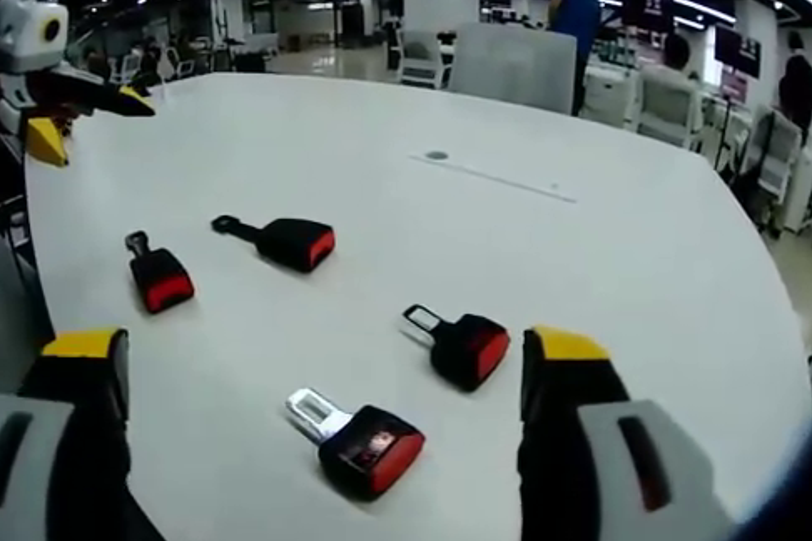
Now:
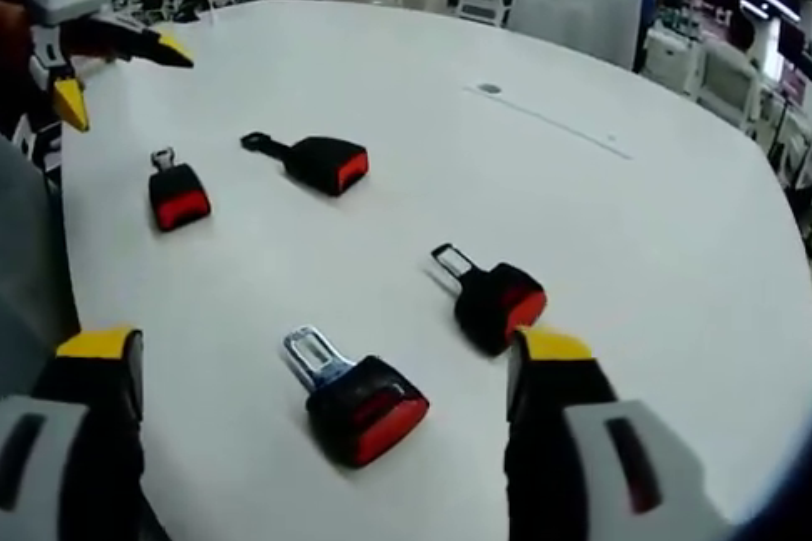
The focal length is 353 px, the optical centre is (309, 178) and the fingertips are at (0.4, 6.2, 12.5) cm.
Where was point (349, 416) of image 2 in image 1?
[358, 458]
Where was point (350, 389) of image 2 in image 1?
[354, 435]
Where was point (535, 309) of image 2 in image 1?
[501, 349]
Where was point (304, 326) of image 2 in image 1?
[301, 389]
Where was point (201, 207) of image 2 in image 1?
[185, 290]
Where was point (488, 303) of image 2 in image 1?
[459, 349]
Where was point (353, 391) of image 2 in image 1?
[357, 436]
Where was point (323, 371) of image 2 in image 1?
[326, 424]
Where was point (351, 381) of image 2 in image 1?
[354, 428]
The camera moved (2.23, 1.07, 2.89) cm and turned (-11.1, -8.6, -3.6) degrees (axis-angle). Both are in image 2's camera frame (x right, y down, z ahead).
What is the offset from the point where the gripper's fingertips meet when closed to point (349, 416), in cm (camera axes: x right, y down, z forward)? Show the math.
Match in image 1: (358, 458)
Lens distortion: too large to triangulate
Depth ~ 13.3 cm
Right of the camera ~ 1.8 cm
Down from the camera ~ 10.8 cm
Offset = (right, down, depth) - fingertips = (1.8, 10.8, 13.3) - (0.4, 6.2, 12.5) = (1.4, 4.6, 0.8) cm
Between the fingers? no
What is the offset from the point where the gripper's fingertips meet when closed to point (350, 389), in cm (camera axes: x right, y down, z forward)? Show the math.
Match in image 1: (354, 435)
Lens distortion: significant, but it mostly cancels in the depth
With the camera's turn undone = (354, 435) rotated by (11.1, 8.6, 3.6) degrees = (388, 351)
Shift in x = 388 - 350 = 38 px
Pixels from centre = 388 - 309 = 79 px
Depth = (focal length * move right - pixels from centre * move ahead) / shift = (353 * 2.23 - 79 * 2.89) / 38 = (787.19 - 228.31) / 38 = 558.88 / 38 = 14.7 cm
Right of the camera ~ 1.9 cm
Down from the camera ~ 10.1 cm
Offset = (right, down, depth) - fingertips = (1.9, 10.1, 14.7) - (0.4, 6.2, 12.5) = (1.5, 3.9, 2.2) cm
Between the fingers? no
